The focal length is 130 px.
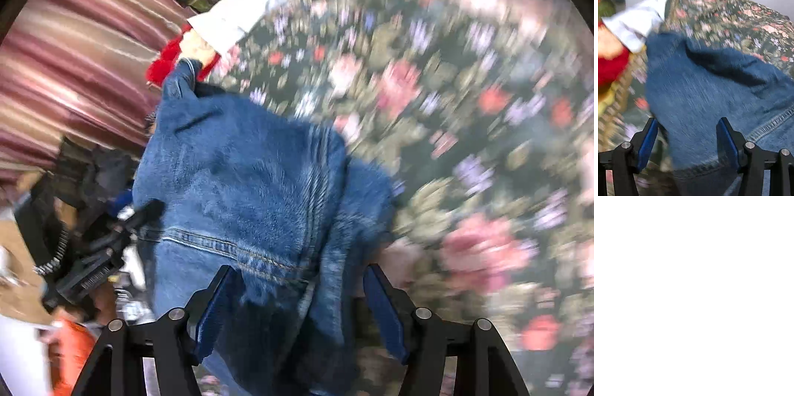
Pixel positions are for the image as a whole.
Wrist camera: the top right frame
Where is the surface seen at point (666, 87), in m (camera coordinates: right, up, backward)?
(-0.039, 0.013, -0.162)

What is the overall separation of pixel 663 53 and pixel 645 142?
0.147 metres

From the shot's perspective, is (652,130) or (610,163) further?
(652,130)

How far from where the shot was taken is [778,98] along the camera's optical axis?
160 millimetres

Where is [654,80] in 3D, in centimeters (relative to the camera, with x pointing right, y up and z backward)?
(-5.7, 2.4, -17.1)

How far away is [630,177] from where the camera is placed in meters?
0.049

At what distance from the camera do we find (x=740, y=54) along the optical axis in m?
0.169

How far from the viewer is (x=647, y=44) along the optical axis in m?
0.203

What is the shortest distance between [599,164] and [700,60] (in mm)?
170

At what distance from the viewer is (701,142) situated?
12.4 cm

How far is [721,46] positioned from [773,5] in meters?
1.529

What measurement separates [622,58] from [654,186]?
0.347 metres

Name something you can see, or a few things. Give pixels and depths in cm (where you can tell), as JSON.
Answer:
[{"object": "dark floral bedspread", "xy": [760, 23]}, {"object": "white cloth", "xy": [638, 25], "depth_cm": 37.8}]

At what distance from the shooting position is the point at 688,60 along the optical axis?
0.182 metres

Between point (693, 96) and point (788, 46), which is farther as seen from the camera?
point (788, 46)

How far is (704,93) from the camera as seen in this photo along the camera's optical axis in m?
0.155

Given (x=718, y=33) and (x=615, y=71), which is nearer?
(x=615, y=71)

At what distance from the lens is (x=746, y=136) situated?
13.0 centimetres
